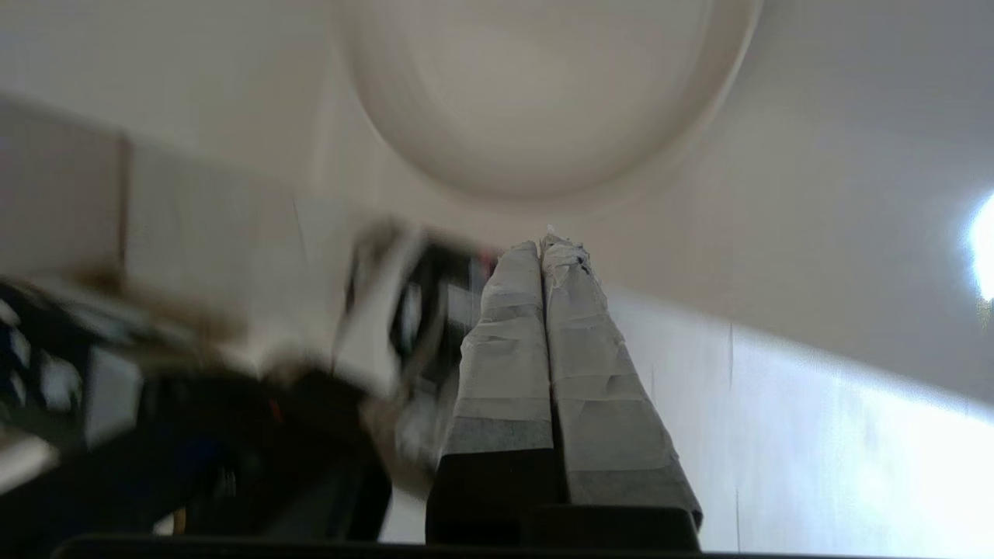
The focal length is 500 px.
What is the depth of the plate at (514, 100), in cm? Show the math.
Actual span ≈ 18.5 cm
Edges: (361, 100), (716, 100)
Span in pixels = 716 - 361 = 355 px
Depth = focal length * actual span / span in pixels = 500 * 18.5 / 355 = 26.1 cm
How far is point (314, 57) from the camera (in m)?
0.282
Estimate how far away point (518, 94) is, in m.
0.256
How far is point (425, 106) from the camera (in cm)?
27.1
